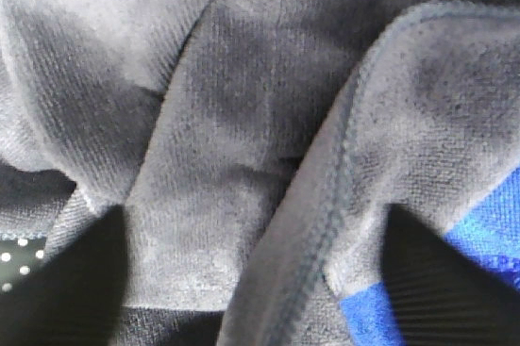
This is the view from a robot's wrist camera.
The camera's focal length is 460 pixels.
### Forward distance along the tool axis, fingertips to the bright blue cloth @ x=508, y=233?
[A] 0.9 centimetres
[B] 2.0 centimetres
[B] 2.0 centimetres

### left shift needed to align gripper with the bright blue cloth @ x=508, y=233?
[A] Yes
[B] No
[B] No

